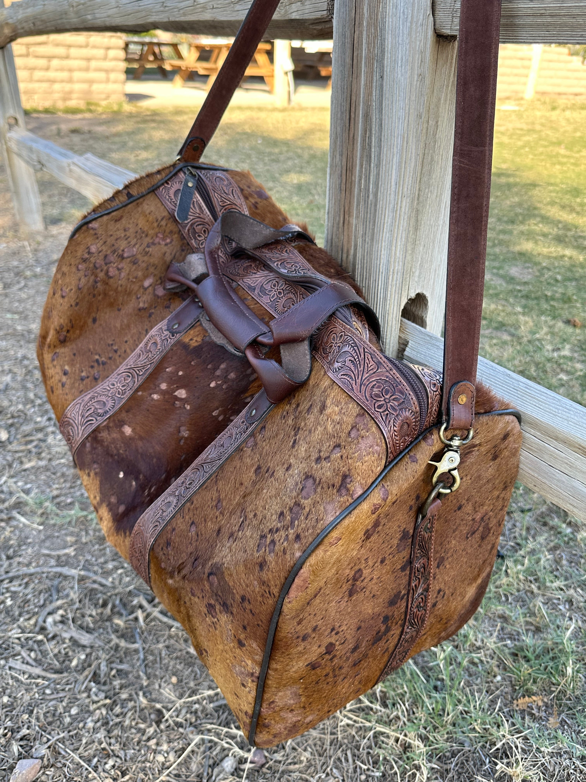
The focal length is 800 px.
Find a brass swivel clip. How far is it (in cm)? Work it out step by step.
Position in the image: (450, 460)
Opposite edges: (442, 493), (455, 435)
Size in the image = √((455 - 442)² + (493 - 435)²) = 59 px
Actual size ≈ 5.5 cm
Depth = focal length × actual size / size in the image = 800 × 5.5 / 59 = 74.6 cm
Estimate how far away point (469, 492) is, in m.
0.80
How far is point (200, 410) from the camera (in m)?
0.91
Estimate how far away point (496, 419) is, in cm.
78.2
